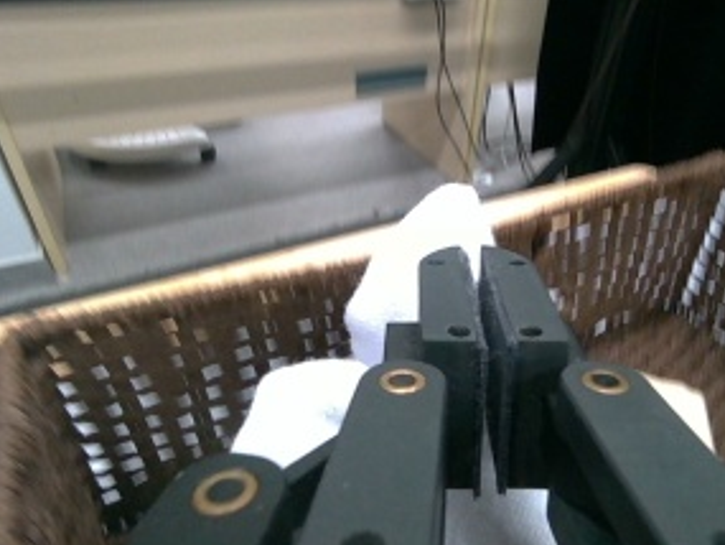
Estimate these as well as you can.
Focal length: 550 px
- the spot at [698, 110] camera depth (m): 1.30
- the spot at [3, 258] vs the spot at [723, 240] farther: spot at [3, 258]
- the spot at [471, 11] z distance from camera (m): 1.46
